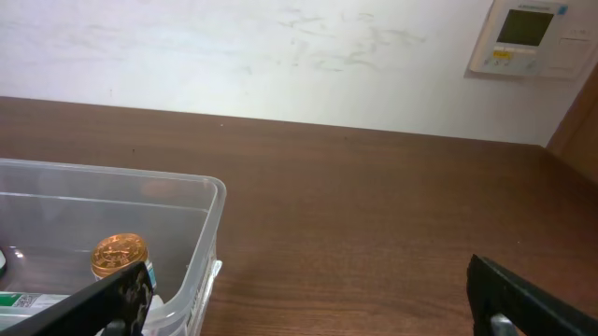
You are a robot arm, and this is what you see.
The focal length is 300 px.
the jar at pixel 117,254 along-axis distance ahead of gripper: 11.2 cm
